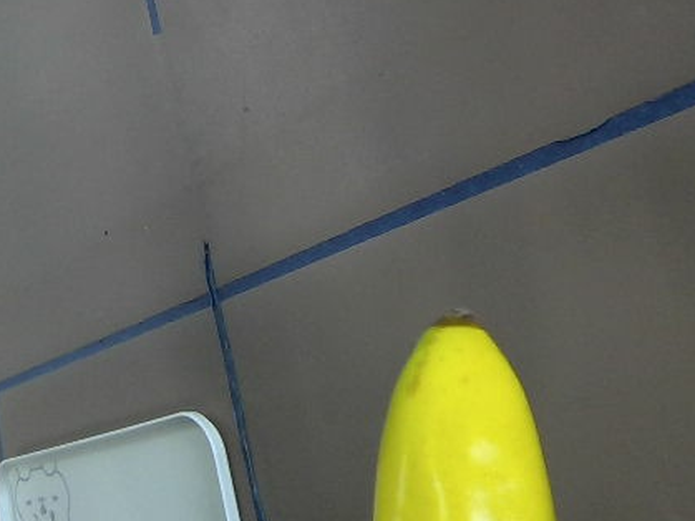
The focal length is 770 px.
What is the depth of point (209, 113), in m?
0.545
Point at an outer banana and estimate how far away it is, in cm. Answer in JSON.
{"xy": [463, 513], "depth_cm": 15.0}
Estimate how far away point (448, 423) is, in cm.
16.3
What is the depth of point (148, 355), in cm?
59.9
